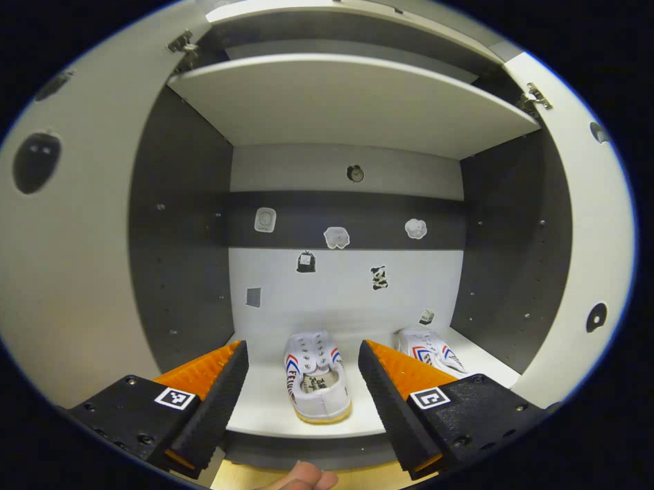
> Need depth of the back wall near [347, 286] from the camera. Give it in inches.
16 inches
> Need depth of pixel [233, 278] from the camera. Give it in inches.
15 inches
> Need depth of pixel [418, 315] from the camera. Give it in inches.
17 inches
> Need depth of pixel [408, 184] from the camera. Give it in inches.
16 inches
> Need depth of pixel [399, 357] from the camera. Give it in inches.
5 inches
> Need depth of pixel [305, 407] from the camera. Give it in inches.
7 inches
